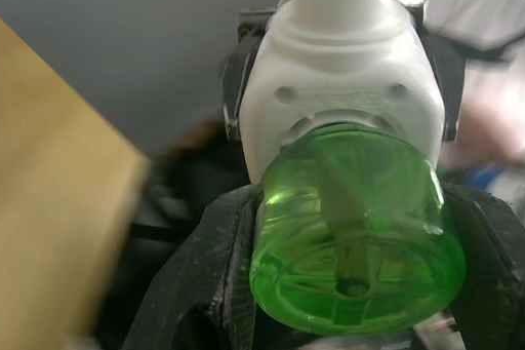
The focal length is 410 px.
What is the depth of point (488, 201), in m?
0.081
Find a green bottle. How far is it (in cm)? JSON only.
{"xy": [359, 256], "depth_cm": 7.3}
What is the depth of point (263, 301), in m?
0.078
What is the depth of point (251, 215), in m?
0.083
